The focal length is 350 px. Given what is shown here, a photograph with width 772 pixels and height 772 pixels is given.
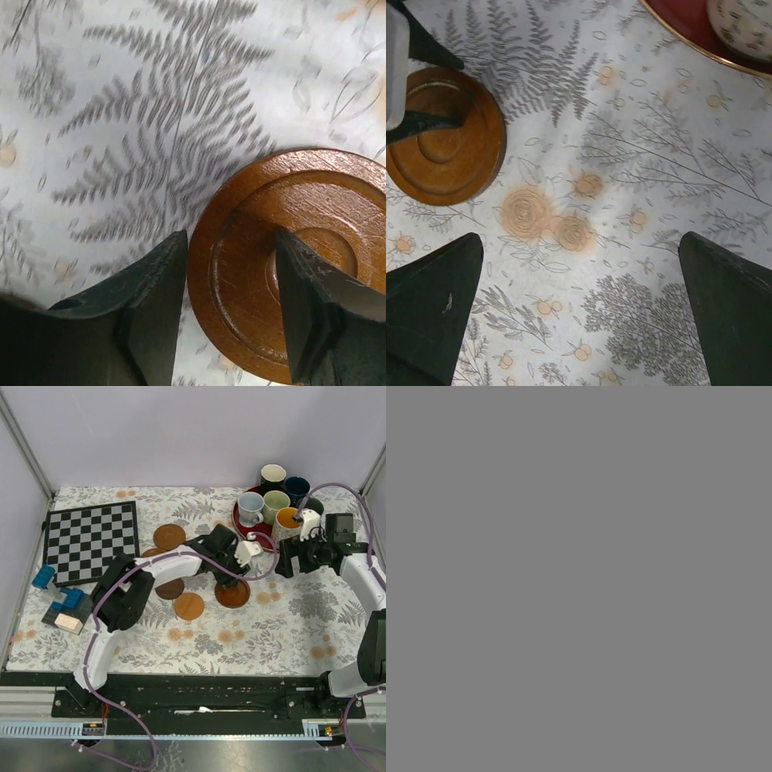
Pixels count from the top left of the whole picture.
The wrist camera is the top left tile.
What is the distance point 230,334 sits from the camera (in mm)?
158

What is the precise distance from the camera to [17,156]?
16.4 cm

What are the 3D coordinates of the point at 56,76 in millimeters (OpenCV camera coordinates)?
(-57, -49, 156)

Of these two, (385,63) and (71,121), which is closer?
(385,63)

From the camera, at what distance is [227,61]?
145mm

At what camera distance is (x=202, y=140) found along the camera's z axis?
5.97 inches

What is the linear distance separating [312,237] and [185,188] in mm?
60

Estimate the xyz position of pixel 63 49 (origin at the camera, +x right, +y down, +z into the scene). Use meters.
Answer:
(-0.053, -0.060, 0.153)

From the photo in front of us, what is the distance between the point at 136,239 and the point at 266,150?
0.234ft

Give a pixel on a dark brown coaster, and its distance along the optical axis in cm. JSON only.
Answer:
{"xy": [348, 233], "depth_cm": 14.3}

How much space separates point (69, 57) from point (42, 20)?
0.69 inches

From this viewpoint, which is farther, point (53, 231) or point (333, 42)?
point (53, 231)

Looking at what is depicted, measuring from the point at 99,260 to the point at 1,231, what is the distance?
0.151ft

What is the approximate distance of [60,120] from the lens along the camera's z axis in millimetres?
159

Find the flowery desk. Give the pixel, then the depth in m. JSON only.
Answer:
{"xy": [99, 120], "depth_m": 0.156}

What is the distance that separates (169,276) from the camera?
0.305ft

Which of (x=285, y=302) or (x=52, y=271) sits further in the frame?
(x=52, y=271)

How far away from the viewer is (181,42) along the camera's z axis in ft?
0.48

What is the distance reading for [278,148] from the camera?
0.485 ft
